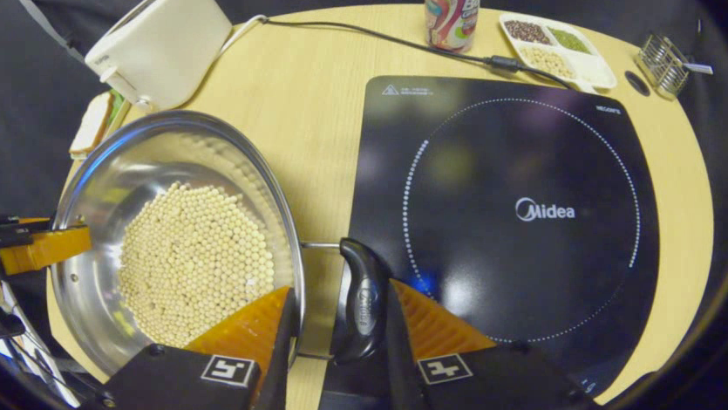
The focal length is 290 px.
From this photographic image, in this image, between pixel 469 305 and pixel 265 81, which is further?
pixel 265 81

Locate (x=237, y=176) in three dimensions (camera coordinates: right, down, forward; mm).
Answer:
(-90, -22, 186)

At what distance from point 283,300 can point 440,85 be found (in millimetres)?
209

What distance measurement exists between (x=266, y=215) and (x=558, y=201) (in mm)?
204

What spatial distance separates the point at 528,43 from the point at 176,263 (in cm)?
44.9

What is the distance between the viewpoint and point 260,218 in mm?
192

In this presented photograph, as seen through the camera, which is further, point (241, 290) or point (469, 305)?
point (241, 290)

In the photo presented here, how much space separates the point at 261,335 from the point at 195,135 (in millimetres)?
156

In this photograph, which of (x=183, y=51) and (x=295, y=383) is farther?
(x=183, y=51)

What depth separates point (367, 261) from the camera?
0.470 ft

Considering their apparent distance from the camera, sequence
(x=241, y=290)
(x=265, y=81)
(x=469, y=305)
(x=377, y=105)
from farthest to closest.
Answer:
1. (x=265, y=81)
2. (x=377, y=105)
3. (x=241, y=290)
4. (x=469, y=305)

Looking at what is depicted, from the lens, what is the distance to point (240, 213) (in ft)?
0.648

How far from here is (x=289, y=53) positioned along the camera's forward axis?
0.939 feet

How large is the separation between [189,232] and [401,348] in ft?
0.616

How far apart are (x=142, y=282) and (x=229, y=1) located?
523mm

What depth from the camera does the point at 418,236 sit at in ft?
0.565

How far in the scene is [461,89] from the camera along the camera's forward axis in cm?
20.3

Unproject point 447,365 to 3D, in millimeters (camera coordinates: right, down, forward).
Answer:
(27, 57, 71)

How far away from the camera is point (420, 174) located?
18.6cm

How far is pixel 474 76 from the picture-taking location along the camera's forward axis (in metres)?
0.244

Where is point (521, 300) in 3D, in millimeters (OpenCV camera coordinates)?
(100, 69, 146)

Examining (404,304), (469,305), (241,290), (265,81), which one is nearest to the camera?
(404,304)

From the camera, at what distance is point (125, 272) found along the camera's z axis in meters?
0.183
